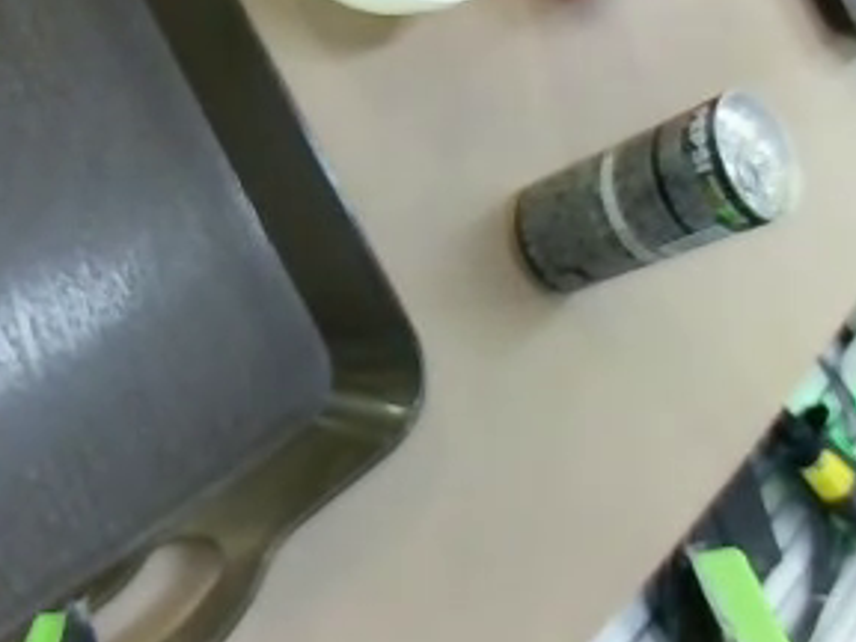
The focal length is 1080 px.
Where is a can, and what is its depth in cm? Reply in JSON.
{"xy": [708, 176], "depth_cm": 36.8}
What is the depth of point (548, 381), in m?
0.441
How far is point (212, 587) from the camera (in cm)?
30.1
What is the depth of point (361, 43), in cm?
43.5
